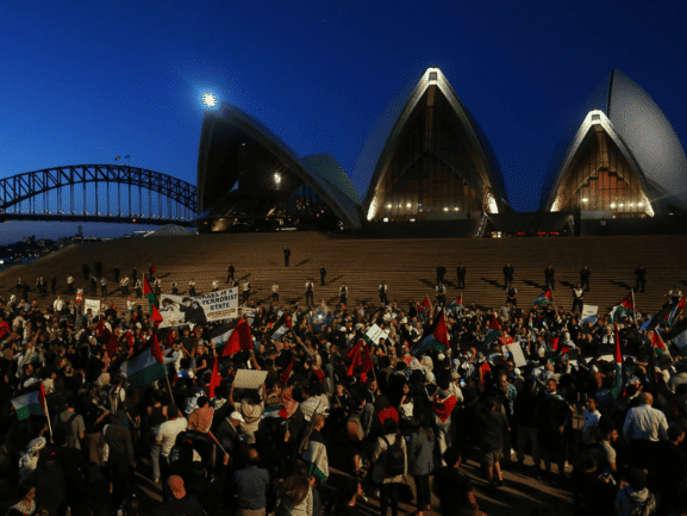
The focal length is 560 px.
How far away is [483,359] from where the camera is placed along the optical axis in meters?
8.61

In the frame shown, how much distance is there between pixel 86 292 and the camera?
26970 millimetres

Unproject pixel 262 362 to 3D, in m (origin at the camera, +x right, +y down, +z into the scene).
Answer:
(-1.19, 1.54, 8.09)

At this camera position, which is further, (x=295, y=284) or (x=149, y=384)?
(x=295, y=284)

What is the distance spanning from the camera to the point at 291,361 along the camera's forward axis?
761 cm

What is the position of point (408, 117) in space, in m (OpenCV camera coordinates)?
(4.90, -10.63, 42.52)

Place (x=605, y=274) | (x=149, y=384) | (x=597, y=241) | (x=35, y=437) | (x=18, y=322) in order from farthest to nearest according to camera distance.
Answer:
(x=597, y=241)
(x=605, y=274)
(x=18, y=322)
(x=149, y=384)
(x=35, y=437)

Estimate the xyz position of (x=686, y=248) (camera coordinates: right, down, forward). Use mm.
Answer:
(14101, -392, 24060)

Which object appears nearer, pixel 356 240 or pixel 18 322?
pixel 18 322

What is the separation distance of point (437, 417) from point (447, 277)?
1820 centimetres

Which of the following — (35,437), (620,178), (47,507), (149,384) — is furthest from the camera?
(620,178)

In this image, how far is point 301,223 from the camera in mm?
49981

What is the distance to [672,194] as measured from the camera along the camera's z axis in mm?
44465

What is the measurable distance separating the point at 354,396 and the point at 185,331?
19.7 feet

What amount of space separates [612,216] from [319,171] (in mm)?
24049

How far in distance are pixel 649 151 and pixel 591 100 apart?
19.7 ft

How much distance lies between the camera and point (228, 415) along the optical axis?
16.7 feet

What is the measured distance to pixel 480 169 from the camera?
47102 mm

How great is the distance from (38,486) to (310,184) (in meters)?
38.8

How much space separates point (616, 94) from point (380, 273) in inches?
1251

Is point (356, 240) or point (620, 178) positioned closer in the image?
point (356, 240)

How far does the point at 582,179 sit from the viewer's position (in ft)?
152

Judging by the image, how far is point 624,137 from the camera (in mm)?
44648
